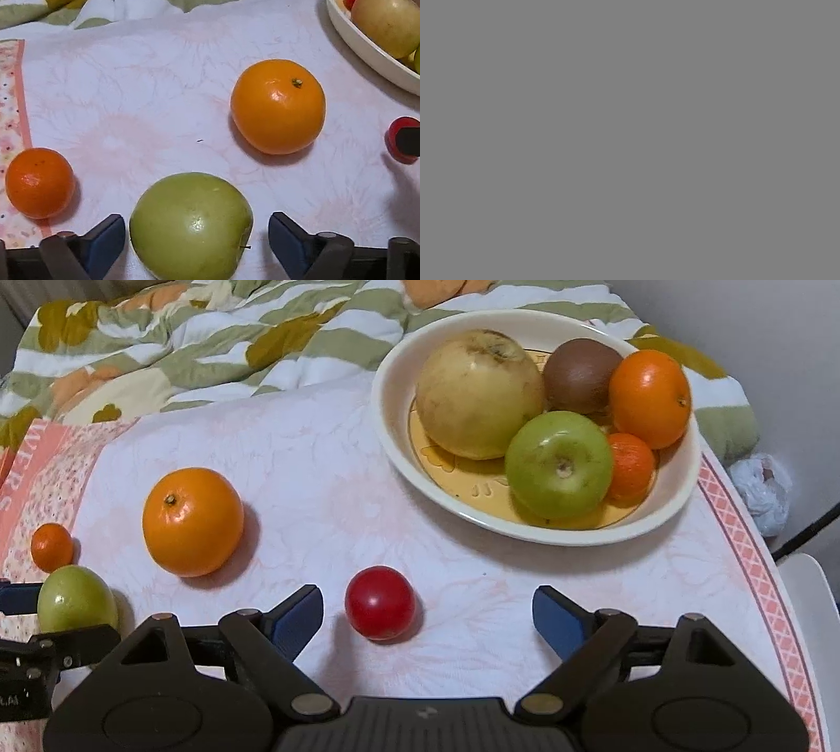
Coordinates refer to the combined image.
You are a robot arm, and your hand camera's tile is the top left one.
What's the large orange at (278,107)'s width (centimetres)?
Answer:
roughly 5.7 cm
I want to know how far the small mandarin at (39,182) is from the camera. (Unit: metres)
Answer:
roughly 0.150 m
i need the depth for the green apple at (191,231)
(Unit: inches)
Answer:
roughly 5.0 in
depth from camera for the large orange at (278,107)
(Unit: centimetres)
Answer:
roughly 17.8 cm
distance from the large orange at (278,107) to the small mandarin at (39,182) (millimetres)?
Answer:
roughly 128 mm
